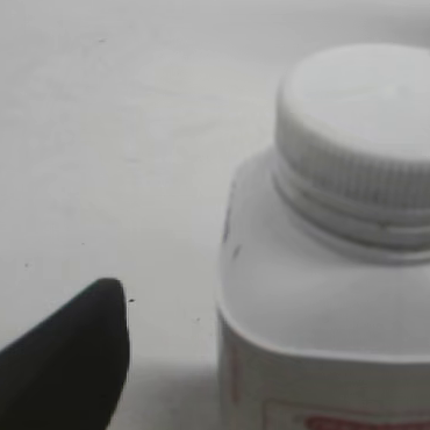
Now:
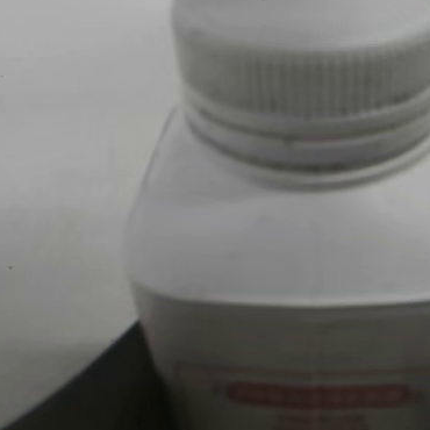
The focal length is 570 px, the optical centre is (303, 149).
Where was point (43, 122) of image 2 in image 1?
out of view
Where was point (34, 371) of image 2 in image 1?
out of view
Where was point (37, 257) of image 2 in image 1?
out of view
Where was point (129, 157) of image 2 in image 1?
out of view
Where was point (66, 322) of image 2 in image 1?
out of view
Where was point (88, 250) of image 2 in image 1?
out of view
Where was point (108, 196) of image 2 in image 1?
out of view
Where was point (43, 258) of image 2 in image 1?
out of view
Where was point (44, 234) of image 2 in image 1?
out of view
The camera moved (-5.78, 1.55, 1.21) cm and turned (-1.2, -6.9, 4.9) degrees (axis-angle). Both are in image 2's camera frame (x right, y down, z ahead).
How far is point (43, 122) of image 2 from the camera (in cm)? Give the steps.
In image 1: out of view, so can't triangulate
Estimated depth ≈ 25.4 cm
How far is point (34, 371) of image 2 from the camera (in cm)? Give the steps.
In image 1: out of view, so can't triangulate
Estimated depth ≈ 15.3 cm
